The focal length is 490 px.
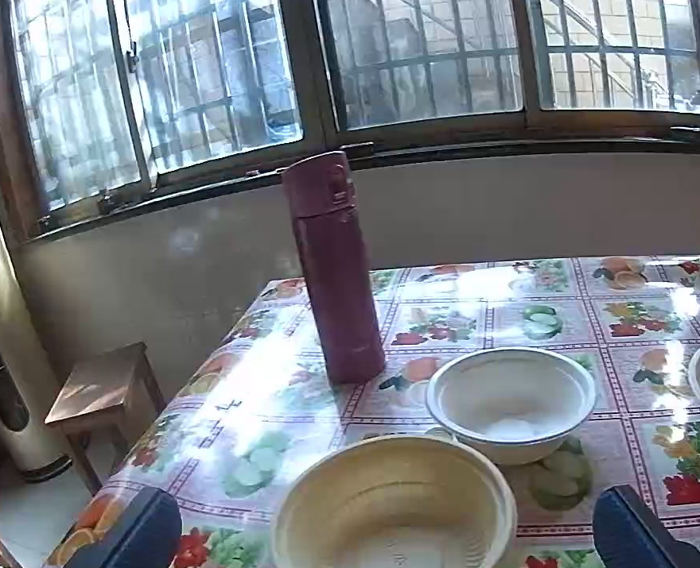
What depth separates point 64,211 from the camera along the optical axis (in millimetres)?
1728

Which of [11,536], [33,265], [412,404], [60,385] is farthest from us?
[60,385]

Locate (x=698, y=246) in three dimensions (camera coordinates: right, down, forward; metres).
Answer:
(0.981, -0.139, 1.140)

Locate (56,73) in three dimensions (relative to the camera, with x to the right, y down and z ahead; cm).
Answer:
(-118.8, -88.8, 159.9)

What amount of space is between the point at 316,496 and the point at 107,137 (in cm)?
174.5

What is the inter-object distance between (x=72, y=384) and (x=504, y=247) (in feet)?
4.281

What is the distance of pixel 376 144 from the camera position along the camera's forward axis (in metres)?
1.421

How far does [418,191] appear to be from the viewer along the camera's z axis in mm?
1307

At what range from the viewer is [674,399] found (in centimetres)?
35.1

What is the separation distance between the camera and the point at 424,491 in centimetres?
31.2

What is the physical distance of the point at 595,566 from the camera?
0.230 meters

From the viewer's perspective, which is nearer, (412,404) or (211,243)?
(412,404)

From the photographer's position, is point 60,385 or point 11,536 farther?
point 60,385

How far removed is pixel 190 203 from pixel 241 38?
0.562 m

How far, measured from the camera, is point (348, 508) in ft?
1.018

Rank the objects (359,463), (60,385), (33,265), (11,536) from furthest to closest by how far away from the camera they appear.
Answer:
(60,385)
(33,265)
(11,536)
(359,463)

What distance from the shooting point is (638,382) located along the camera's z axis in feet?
1.269

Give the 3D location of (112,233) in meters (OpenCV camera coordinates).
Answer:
(-0.838, -0.196, 1.593)

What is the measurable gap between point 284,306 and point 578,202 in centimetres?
89.9

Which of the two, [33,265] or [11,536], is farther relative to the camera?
[33,265]

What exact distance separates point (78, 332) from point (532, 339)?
72.72 inches

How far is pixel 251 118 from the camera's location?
1.520m

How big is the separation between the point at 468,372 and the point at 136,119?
1.536 metres
